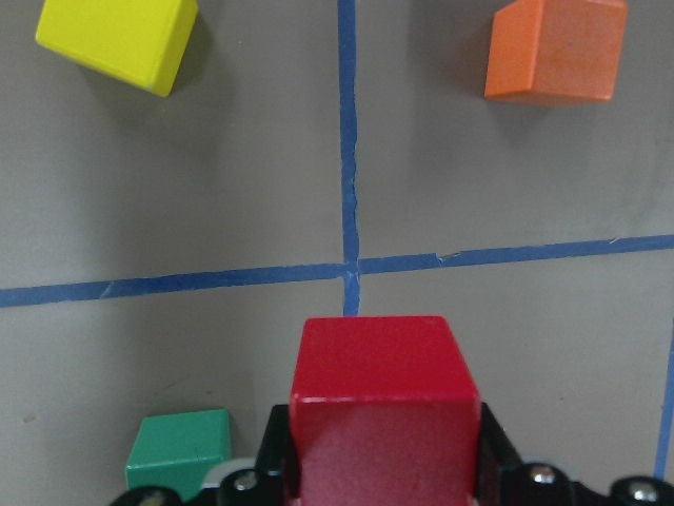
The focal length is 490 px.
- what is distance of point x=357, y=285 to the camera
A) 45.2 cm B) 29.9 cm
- B) 29.9 cm
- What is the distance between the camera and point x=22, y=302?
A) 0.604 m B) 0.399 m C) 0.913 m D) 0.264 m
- D) 0.264 m
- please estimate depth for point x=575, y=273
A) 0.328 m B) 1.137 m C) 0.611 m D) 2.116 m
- A) 0.328 m
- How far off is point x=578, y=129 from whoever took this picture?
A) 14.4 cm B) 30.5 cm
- B) 30.5 cm
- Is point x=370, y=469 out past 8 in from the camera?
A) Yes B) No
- B) No
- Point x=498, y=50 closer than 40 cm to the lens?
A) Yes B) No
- A) Yes
